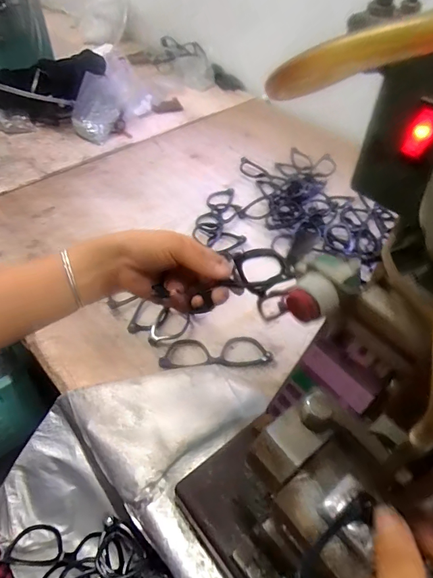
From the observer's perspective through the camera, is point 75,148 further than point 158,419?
Yes

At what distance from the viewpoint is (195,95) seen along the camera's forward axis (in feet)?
4.068

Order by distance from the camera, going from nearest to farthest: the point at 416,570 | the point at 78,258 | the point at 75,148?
the point at 416,570, the point at 78,258, the point at 75,148

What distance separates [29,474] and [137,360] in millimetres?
201

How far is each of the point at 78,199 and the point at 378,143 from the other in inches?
28.24

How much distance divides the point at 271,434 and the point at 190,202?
636 millimetres

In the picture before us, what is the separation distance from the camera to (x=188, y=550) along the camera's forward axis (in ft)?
1.303

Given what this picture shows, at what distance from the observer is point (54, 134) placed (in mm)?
1013

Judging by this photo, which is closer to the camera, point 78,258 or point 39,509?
point 78,258

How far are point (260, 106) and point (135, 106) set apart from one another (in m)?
0.365

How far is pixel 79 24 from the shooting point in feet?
5.200

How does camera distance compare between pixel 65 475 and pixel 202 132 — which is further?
pixel 202 132

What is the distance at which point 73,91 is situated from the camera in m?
0.934

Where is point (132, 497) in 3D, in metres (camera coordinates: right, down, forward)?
(-0.091, 0.226, 0.429)

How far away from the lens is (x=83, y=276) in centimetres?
40.6

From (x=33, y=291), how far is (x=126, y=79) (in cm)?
95.6

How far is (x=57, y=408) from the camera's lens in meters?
0.537

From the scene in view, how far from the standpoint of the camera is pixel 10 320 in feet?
1.300

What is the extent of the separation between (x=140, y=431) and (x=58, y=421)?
0.468 ft

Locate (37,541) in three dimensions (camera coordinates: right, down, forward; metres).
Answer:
(-0.230, 0.324, 0.509)

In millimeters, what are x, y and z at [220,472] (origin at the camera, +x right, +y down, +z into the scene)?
(4, 189, 406)

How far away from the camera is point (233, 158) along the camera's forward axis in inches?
37.63

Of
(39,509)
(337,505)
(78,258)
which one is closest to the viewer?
(337,505)
